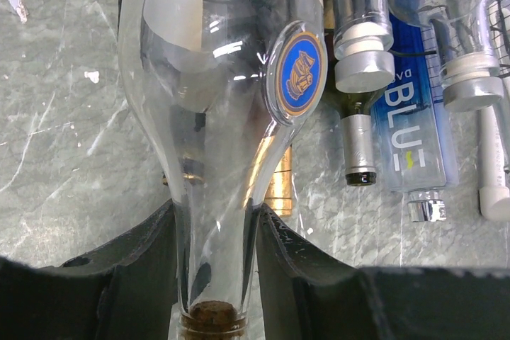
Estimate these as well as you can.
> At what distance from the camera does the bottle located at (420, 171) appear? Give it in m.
0.310 m.
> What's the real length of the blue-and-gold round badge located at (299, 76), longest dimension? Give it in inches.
1.1 in.
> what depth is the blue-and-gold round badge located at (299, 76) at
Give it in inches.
4.3 in.
